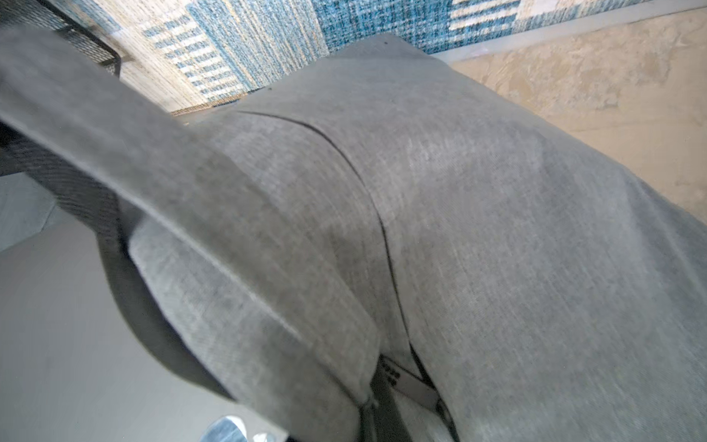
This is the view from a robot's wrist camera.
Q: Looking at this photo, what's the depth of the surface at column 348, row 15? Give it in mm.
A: Approximately 277 mm.
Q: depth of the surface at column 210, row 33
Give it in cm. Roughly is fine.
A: Approximately 29 cm.
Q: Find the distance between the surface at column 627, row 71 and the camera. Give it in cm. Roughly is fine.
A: Approximately 24 cm.
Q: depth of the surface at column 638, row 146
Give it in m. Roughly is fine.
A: Approximately 0.22 m.
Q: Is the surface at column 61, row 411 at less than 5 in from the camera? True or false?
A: False.
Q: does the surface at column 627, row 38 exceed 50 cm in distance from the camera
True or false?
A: False.
